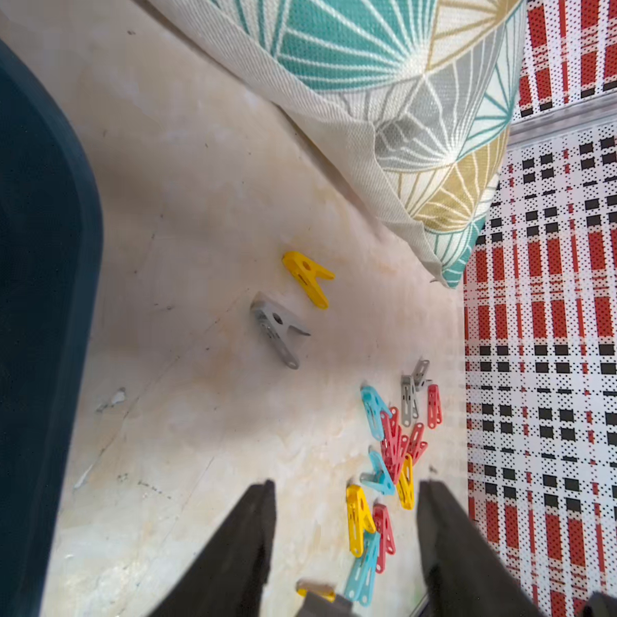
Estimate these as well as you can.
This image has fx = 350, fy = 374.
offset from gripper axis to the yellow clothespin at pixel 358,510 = 1.2 cm to the right and 20.7 cm down.
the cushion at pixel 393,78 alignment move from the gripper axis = 2.3 cm to the right and 10.4 cm up.
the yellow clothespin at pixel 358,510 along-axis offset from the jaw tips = 13.8 cm.
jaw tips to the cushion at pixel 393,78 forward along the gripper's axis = 13.3 cm.
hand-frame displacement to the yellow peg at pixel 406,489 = 7.2 cm to the right, 27.0 cm down and 20.5 cm forward.
